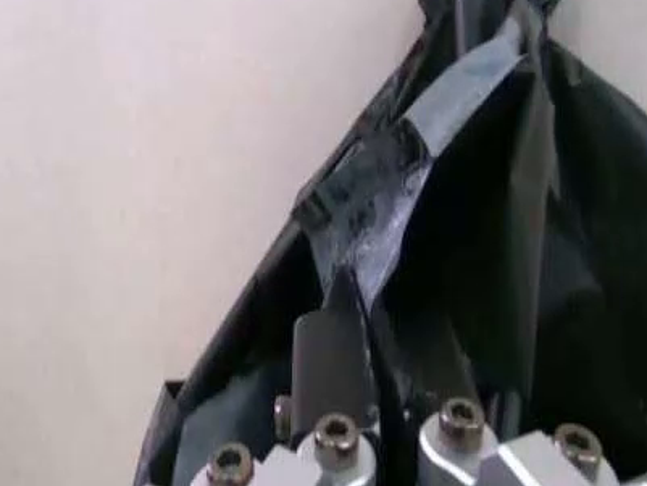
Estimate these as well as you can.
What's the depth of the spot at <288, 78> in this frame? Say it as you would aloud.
thirty-eight centimetres
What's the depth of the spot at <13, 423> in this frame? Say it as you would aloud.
fifty-six centimetres
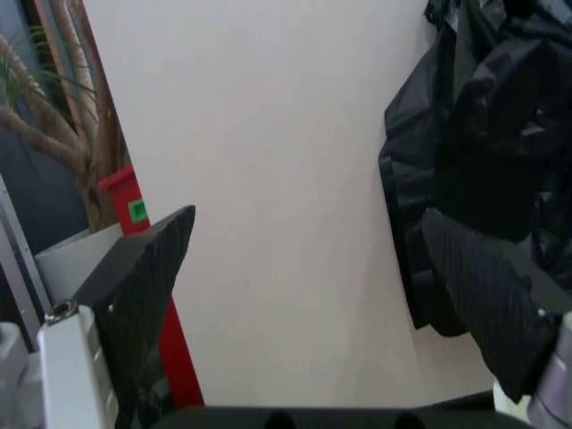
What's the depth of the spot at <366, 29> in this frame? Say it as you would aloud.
forty-eight centimetres
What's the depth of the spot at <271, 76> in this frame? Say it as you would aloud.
fifty-one centimetres
